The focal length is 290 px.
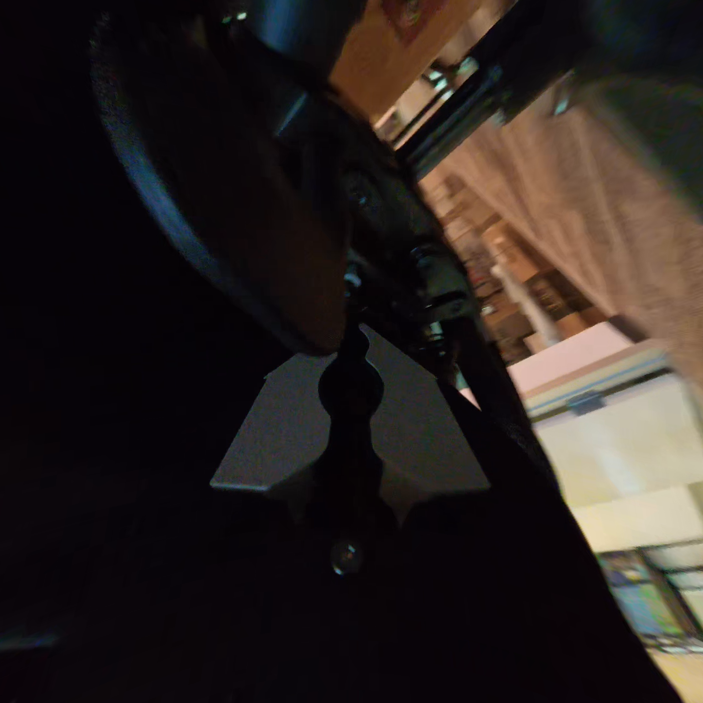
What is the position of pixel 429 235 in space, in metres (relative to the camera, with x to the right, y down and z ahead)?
(0.047, -0.070, 0.178)

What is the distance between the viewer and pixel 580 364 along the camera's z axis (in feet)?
3.887

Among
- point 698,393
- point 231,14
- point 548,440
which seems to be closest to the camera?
point 231,14

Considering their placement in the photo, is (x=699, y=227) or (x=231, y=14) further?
(x=699, y=227)

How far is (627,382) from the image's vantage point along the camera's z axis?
3.777ft

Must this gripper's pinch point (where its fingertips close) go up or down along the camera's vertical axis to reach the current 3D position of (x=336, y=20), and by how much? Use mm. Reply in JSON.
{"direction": "up", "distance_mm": 122}

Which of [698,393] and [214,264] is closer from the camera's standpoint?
[214,264]

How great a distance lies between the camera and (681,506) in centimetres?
218.8

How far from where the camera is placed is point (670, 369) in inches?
43.23

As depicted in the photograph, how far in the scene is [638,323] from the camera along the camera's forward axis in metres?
1.085

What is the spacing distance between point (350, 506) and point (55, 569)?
9.2 centimetres

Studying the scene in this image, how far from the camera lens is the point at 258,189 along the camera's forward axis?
0.219 feet

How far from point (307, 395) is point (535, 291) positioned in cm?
196.7

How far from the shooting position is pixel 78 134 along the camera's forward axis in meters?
0.106

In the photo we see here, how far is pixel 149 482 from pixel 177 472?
0.069m

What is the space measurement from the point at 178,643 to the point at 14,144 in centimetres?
14.6

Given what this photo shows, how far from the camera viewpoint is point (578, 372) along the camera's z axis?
3.816 ft

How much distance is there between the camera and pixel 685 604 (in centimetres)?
272.7

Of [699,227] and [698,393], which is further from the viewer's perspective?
[698,393]

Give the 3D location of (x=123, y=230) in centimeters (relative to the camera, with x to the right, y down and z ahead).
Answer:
(-8.9, -4.7, 11.5)

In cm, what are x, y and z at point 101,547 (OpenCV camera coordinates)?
(-8.6, 6.8, 10.2)

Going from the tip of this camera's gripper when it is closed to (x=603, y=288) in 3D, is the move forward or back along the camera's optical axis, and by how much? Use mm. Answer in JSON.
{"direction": "forward", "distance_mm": 1038}

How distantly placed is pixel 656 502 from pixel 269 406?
3316 mm

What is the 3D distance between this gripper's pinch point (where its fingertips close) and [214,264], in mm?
101

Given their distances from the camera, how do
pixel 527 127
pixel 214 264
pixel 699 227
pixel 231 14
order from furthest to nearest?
1. pixel 527 127
2. pixel 699 227
3. pixel 231 14
4. pixel 214 264

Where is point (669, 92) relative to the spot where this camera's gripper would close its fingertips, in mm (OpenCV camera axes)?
(181, -133, 16)
